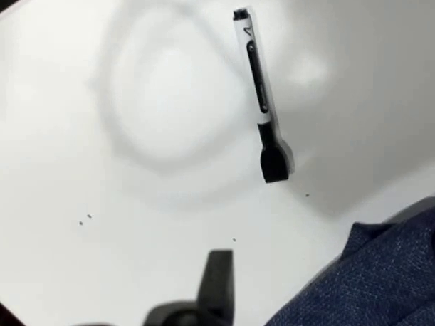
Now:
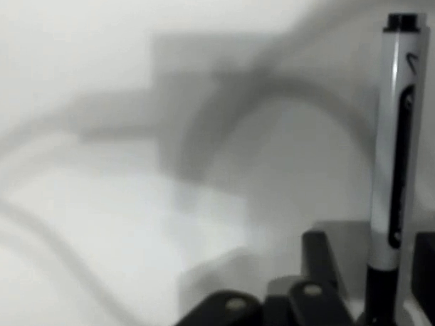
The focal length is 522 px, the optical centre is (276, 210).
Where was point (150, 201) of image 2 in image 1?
[147, 109]
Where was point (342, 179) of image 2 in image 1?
[230, 81]
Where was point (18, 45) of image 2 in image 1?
[74, 52]
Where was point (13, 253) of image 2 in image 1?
[95, 144]
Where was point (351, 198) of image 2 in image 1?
[236, 89]
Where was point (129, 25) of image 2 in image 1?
[117, 34]
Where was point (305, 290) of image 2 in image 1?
on the gripper
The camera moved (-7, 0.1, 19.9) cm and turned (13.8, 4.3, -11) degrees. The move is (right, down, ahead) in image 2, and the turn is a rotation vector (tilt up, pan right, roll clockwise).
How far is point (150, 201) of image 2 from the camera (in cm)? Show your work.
Same point in image 1: (147, 109)
Lens distortion: small
Corrected for the turn = (147, 109) rotated by (-13.8, -4.3, 11) degrees = (118, 208)
Shift in x = 118 - 150 = -32 px
Pixels from centre = 118 - 276 = -158 px
Depth = (focal length * move right - pixels from centre * move ahead) / shift = (522 * (-7) - (-158) * 19.9) / (-32) = (-3654 - (-3144.2)) / (-32) = -509.8 / (-32) = 15.9 cm
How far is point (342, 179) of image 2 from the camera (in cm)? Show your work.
Same point in image 1: (230, 81)
Lens distortion: small
Corrected for the turn = (230, 81) rotated by (-13.8, -4.3, 11) degrees = (205, 198)
Shift in x = 205 - 342 = -137 px
Pixels from centre = 205 - 276 = -71 px
Depth = (focal length * move right - pixels from centre * move ahead) / shift = (522 * (-7) - (-71) * 19.9) / (-137) = (-3654 - (-1412.9)) / (-137) = -2241.1 / (-137) = 16.4 cm
